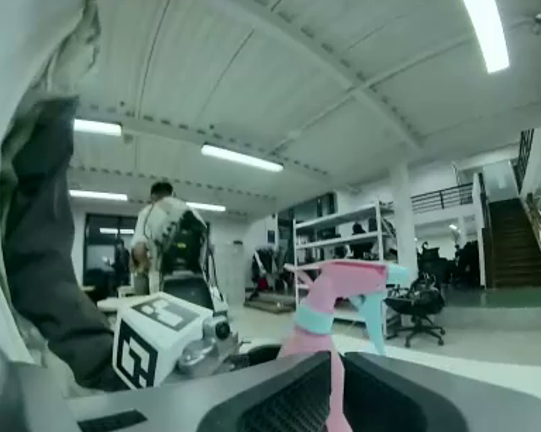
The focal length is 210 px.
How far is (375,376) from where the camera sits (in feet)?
0.205

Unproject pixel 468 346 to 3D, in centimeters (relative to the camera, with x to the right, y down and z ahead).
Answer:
(200.4, 136.4, 132.6)

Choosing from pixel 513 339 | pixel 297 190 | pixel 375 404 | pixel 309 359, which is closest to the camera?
pixel 375 404

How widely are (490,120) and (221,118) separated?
355.8 cm

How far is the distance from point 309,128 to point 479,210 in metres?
3.691

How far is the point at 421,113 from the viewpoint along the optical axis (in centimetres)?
217.6

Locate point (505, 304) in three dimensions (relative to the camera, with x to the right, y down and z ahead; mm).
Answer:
(2985, 1094, 1522)

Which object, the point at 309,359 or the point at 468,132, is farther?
the point at 468,132

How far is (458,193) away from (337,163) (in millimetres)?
2823

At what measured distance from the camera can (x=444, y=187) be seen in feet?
11.952

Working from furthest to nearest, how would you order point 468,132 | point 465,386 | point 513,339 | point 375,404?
point 468,132 > point 513,339 > point 375,404 > point 465,386

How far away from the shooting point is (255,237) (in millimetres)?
5552

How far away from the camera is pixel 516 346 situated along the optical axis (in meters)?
0.932

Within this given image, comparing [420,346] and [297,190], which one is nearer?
[420,346]

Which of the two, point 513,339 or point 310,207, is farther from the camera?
point 310,207

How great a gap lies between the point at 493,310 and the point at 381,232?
187.6cm

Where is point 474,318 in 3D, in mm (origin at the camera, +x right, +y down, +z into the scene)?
(2516, 1275, 1683)

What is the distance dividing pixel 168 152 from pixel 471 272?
5.782m

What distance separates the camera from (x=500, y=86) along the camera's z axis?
1325 mm

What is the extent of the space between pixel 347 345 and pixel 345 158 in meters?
3.485

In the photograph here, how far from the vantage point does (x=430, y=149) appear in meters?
2.523

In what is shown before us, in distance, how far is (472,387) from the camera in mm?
34

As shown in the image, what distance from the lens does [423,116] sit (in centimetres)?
221.4
